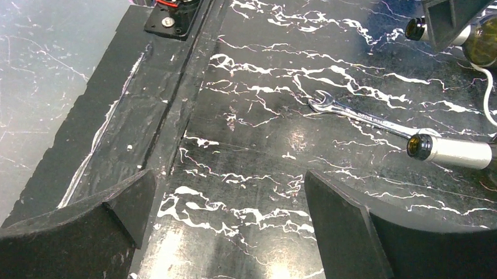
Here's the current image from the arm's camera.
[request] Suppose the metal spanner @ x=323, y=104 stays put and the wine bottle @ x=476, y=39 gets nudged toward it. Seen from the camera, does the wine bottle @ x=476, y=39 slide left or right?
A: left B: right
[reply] A
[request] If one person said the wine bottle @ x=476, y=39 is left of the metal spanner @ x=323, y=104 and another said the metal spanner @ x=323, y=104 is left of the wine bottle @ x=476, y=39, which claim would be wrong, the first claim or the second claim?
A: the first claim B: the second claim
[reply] A
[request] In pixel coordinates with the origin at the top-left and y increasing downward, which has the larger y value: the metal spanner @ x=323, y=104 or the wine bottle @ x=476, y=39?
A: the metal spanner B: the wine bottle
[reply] A
